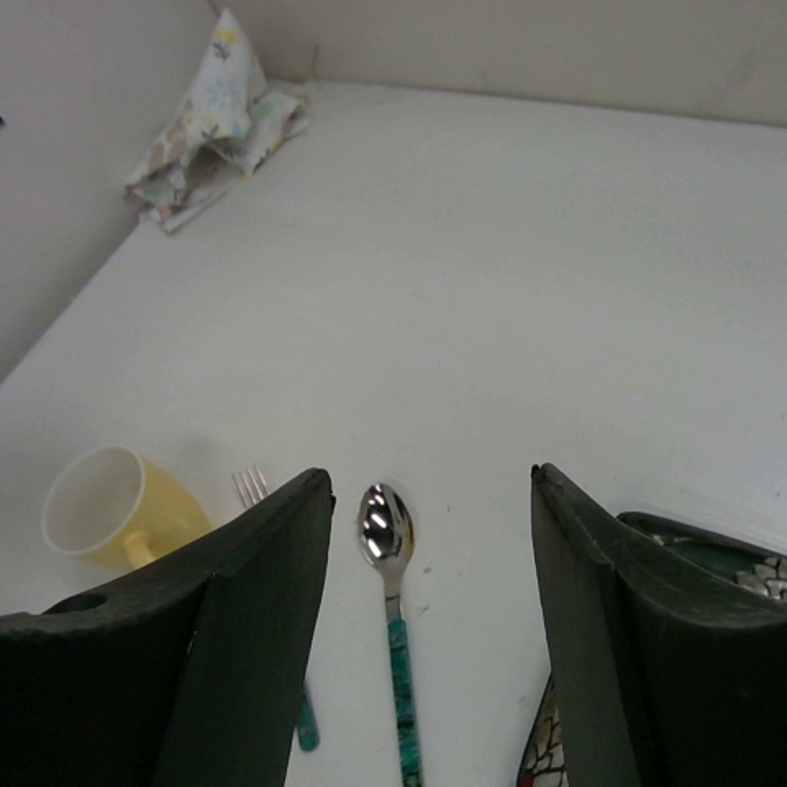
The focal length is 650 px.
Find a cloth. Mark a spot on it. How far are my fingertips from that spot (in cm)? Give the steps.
Where the fingertips would meet: pixel (429, 482), depth ≈ 14.9 cm
Cloth: pixel (236, 115), depth ≈ 71.3 cm
Forward = object depth - fingertip depth = 71.3 - 14.9 = 56.4 cm
Right of the fingertips ≈ -23.4 cm
Down from the fingertips ≈ -33.2 cm
Straight-line distance = sqrt(forward^2 + right^2 + down^2) = sqrt(56.4^2 + (-23.4)^2 + (-33.2)^2) = 69.5 cm
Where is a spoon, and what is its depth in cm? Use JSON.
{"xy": [386, 523], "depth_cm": 45.7}
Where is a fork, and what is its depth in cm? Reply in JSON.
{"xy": [250, 484], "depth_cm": 52.9}
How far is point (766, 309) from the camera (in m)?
0.490
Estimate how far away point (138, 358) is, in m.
0.643
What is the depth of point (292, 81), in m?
0.833
